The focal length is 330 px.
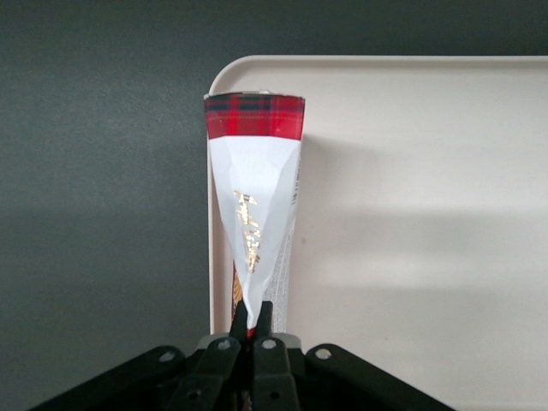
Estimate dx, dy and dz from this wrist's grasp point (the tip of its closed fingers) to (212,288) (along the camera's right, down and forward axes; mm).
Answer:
(-34, 5, 79)

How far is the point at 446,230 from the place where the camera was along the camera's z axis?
0.242 metres

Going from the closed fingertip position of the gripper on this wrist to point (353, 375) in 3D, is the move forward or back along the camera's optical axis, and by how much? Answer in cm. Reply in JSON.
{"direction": "back", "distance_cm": 6.6}

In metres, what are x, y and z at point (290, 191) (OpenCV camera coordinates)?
(0.006, -0.008, 0.136)

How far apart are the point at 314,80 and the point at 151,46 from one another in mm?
118

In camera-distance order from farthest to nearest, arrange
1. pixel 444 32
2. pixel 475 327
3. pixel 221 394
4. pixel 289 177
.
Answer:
pixel 475 327
pixel 444 32
pixel 289 177
pixel 221 394

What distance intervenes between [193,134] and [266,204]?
13.3cm

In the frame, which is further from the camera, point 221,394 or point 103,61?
point 103,61

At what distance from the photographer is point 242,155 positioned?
13.3 cm

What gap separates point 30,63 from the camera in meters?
0.239

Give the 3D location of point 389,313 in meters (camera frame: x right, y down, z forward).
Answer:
(0.085, 0.079, 0.251)

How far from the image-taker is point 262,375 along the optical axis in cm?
9.3

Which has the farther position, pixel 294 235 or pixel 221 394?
pixel 294 235

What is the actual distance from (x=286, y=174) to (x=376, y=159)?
126 mm

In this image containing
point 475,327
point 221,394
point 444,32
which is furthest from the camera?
point 475,327

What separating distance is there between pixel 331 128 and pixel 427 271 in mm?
127

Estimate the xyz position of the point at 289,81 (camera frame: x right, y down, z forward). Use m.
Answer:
(0.009, -0.090, 0.233)

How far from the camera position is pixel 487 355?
0.252 metres

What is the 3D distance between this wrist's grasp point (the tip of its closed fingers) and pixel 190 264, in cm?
10.5

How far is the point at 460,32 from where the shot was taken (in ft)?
0.746

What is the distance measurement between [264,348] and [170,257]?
6.34 inches

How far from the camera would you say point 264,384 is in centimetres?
8.8

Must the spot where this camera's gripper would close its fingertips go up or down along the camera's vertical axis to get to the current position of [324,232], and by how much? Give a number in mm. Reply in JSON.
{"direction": "up", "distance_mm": 36}

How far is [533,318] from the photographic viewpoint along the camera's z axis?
24.8 cm

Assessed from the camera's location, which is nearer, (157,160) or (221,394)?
(221,394)

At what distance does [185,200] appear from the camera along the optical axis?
0.248m

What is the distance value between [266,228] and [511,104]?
211 mm
